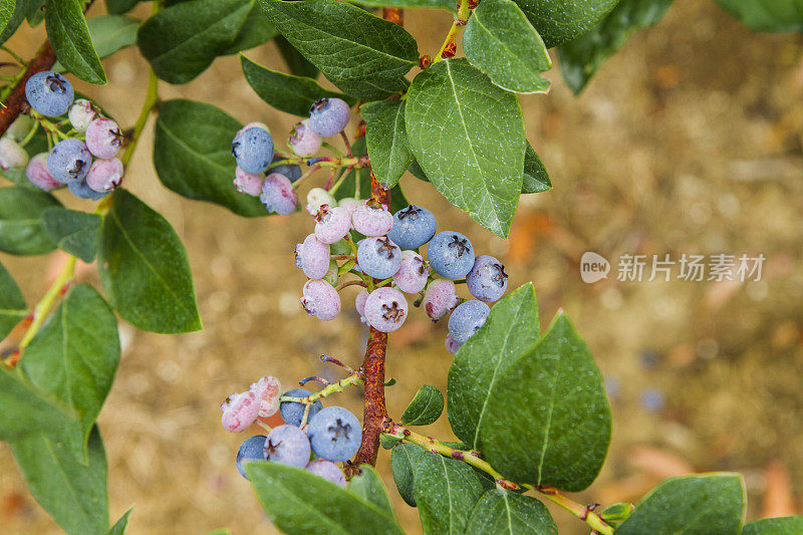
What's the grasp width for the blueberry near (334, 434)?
around 1.5 cm
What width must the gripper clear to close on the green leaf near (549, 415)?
around 3.3 cm
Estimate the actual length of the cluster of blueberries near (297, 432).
around 4.0 cm
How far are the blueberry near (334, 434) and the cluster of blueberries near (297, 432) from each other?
around 1.1 cm
